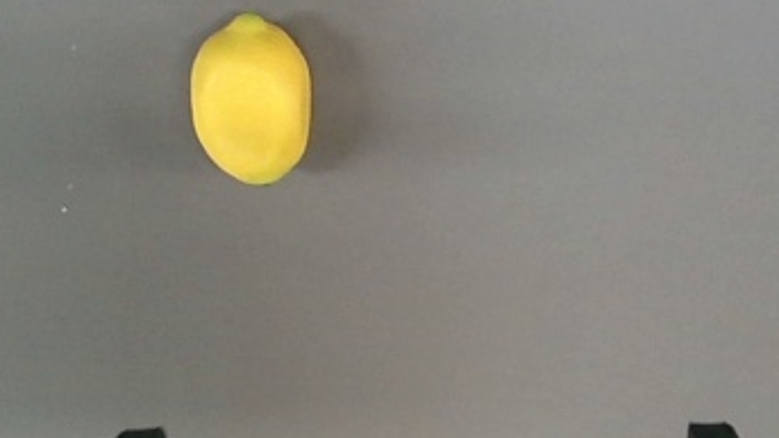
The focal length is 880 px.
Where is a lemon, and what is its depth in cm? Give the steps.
Pixel: (250, 73)
Edge pixels: (250, 14), (250, 182)
Apparent size = 182 - 14 = 168 px
Real size ≈ 8.7 cm
Depth = focal length · real size / apparent size = 880 · 8.7 / 168 = 45.6 cm
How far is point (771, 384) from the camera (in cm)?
55.7
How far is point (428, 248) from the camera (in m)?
0.524
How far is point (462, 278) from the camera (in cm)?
53.0
